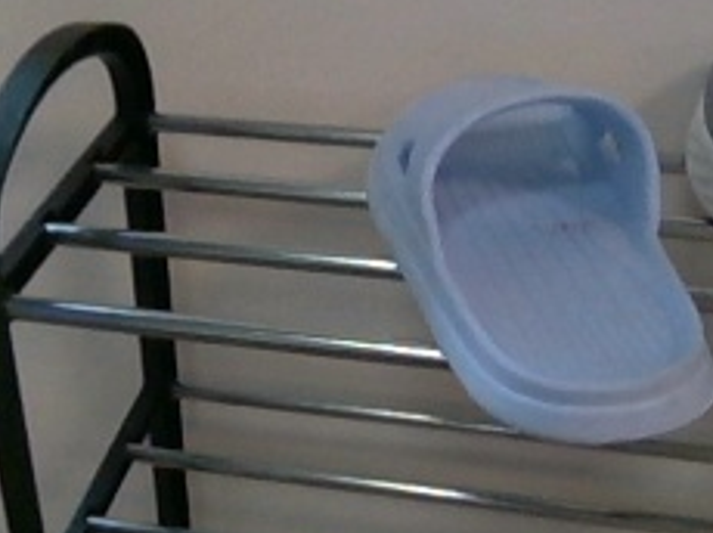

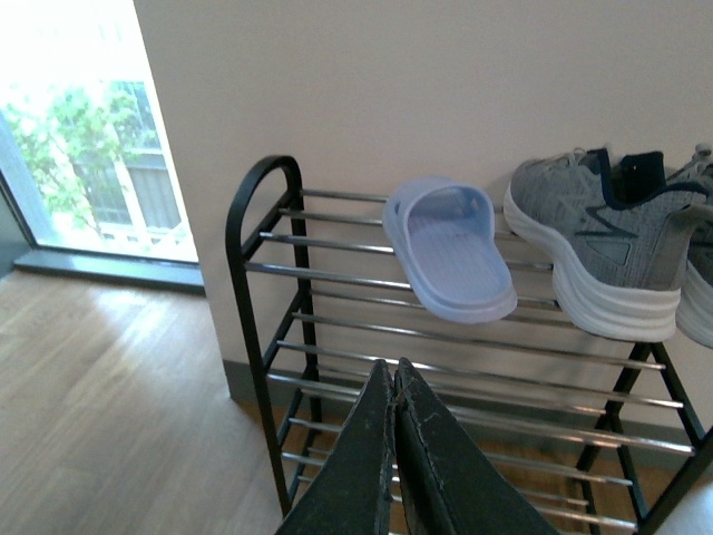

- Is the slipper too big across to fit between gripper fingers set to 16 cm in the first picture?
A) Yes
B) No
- B
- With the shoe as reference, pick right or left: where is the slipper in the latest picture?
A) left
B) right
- A
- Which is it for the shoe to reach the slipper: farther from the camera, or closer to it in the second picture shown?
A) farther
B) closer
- A
